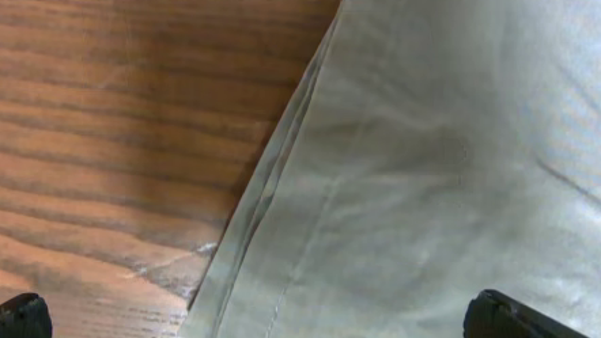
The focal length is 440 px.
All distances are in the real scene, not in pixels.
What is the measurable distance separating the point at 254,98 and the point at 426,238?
0.258 ft

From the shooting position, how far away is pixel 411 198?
0.161 m

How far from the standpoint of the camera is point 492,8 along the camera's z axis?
0.520 feet

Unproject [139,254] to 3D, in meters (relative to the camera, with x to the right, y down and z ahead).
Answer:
(-0.060, 0.032, 0.159)

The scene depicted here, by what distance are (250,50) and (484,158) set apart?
9.1 centimetres

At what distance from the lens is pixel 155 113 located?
6.15 inches

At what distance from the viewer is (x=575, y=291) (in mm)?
164

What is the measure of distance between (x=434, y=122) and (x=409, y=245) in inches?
1.74

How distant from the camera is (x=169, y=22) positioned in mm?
155

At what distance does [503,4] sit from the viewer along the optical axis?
158mm

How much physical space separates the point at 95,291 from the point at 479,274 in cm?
13.9

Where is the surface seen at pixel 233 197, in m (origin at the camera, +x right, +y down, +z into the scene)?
(-0.025, 0.010, 0.159)

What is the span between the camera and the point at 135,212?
0.518 ft

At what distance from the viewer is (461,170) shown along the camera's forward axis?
161mm

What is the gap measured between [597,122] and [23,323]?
181 millimetres

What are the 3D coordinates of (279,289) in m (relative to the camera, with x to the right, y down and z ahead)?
(-0.008, 0.044, 0.161)

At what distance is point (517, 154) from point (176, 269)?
12.8cm

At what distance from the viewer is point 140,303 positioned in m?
0.159
